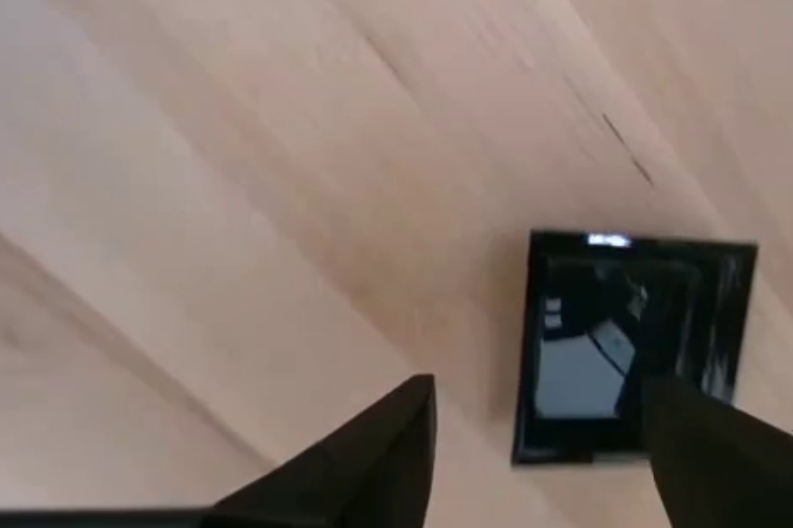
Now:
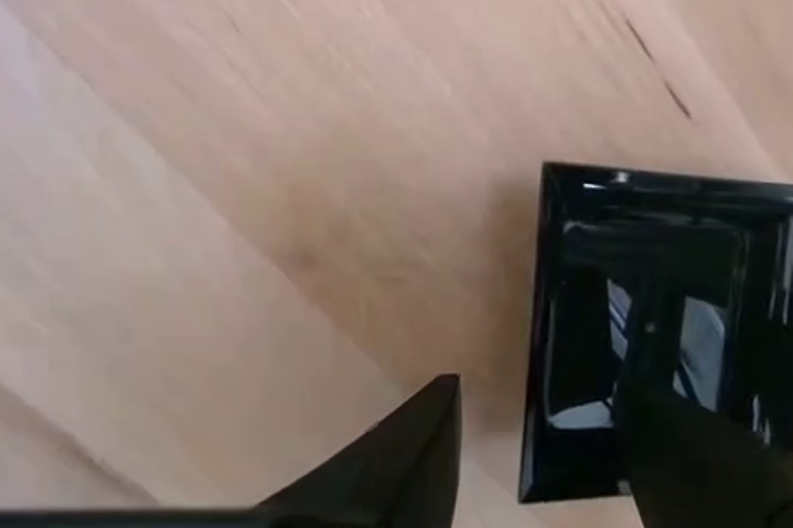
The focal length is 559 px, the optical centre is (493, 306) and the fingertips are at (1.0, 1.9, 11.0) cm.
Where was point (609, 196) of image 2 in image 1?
[584, 248]
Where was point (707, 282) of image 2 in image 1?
[666, 304]
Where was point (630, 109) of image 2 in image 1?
[604, 178]
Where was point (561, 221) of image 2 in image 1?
[547, 266]
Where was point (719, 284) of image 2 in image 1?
[676, 305]
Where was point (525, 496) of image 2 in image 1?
[518, 461]
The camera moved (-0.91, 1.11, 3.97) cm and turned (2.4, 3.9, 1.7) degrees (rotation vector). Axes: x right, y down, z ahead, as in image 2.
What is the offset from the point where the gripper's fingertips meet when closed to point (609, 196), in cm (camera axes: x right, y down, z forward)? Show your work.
In image 1: (584, 248)
Lens distortion: small
Without the rotation = (584, 248) rotated by (-2.4, -3.9, -1.7) degrees = (544, 270)
Parallax in y = 270 - 196 = 74 px
Pixels from centre = 270 - 306 = -36 px
Depth = (focal length * move down - pixels from centre * move ahead) / parallax = (559 * 1.11 - (-36) * 3.97) / 74 = (620.49 - (-142.92)) / 74 = 763.41 / 74 = 10.3 cm
Right of the camera = (x - centre x) * depth / focal length = (609 - 493) * 10.3 / 559 = 2.1 cm
Down from the camera = (y - centre y) * depth / focal length = (196 - 306) * 10.3 / 559 = -2.0 cm
From the fingertips = (right, down, depth) - fingertips = (2.1, -2.0, 10.3) - (1.0, 1.9, 11.0) = (1.1, -3.9, -0.7) cm
Is that point where the fingertips would close? no
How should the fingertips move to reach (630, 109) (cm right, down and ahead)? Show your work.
In image 1: (604, 178)
Lens distortion: small
Without the rotation = (604, 178) rotated by (-2.4, -3.9, -1.7) degrees = (561, 201)
Parallax in y = 201 - 109 = 92 px
Pixels from centre = 201 - 306 = -105 px
Depth = (focal length * move down - pixels from centre * move ahead) / parallax = (559 * 1.11 - (-105) * 3.97) / 92 = (620.49 - (-416.85)) / 92 = 1037.34 / 92 = 11.3 cm
Right of the camera = (x - centre x) * depth / focal length = (630 - 493) * 11.3 / 559 = 2.8 cm
Down from the camera = (y - centre y) * depth / focal length = (109 - 306) * 11.3 / 559 = -4.0 cm
From the fingertips = (right, down, depth) - fingertips = (2.8, -4.0, 11.3) - (1.0, 1.9, 11.0) = (1.8, -5.9, 0.3) cm
Is that point where the fingertips would close? no
